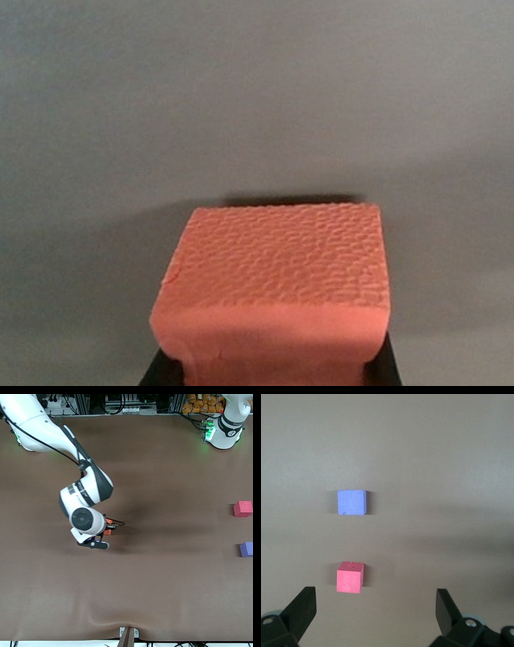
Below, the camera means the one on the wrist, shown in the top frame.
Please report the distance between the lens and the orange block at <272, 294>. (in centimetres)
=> 13.8 cm
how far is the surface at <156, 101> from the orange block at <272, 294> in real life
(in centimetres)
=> 8.1 cm
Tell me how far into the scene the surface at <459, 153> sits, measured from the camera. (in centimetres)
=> 18.3 cm
